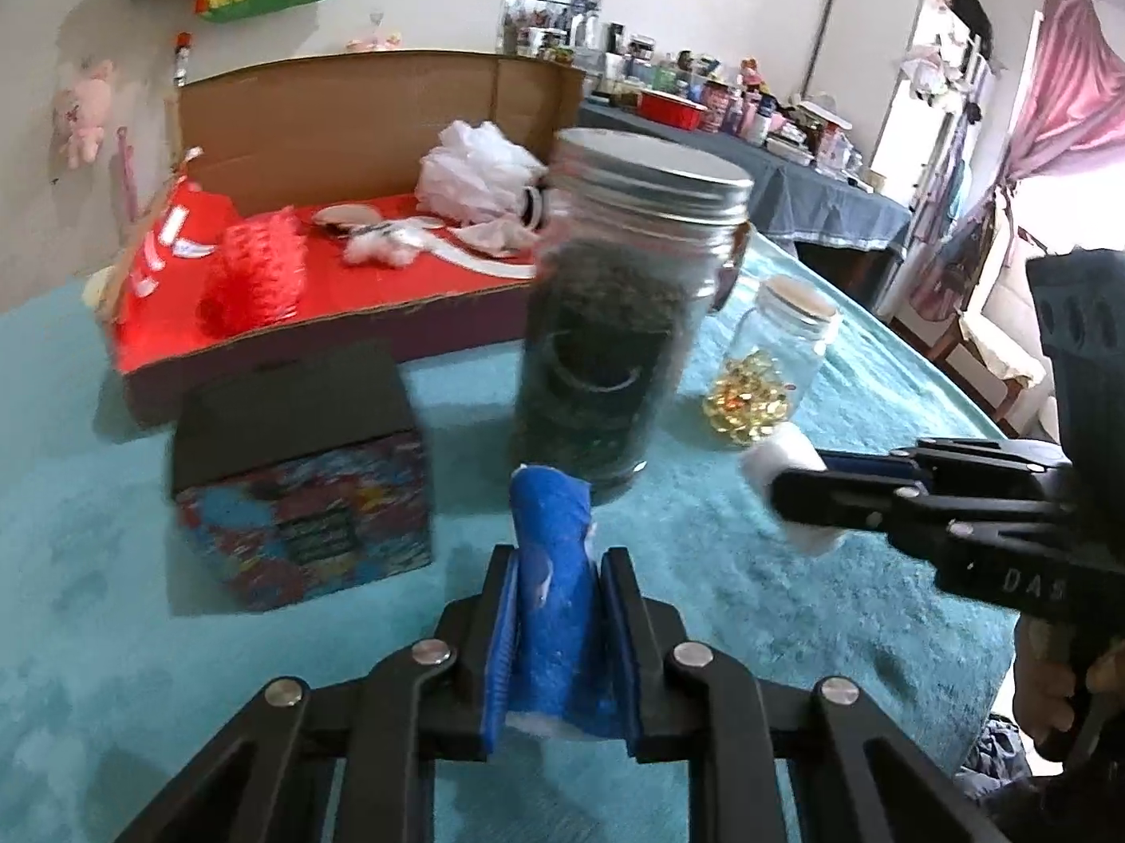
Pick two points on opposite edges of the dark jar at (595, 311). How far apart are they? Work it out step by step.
Physical span ≈ 5.2 cm
Edges: (531, 295), (694, 336)
Span in the image = √((694 - 531)² + (336 - 295)²) = 168 px
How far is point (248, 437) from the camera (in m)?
0.101
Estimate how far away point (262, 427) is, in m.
0.103
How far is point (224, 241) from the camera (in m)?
0.182
